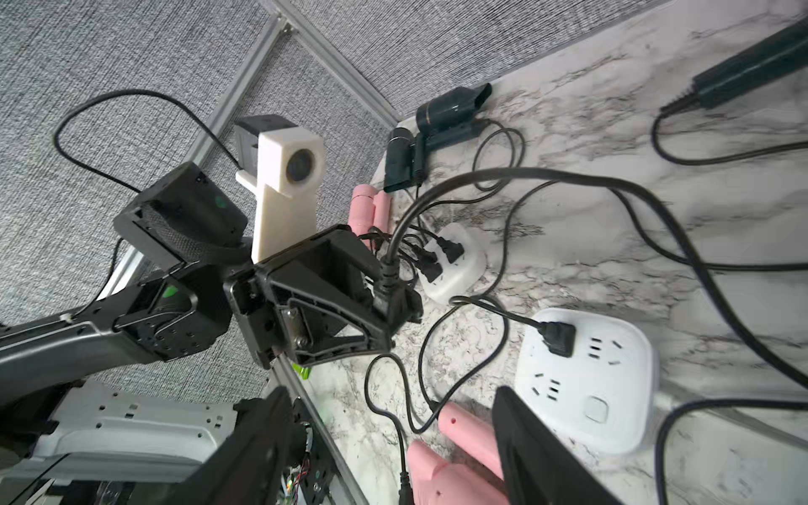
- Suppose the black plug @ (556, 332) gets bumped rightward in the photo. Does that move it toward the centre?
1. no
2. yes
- 1
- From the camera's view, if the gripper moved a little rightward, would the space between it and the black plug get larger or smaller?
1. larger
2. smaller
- 2
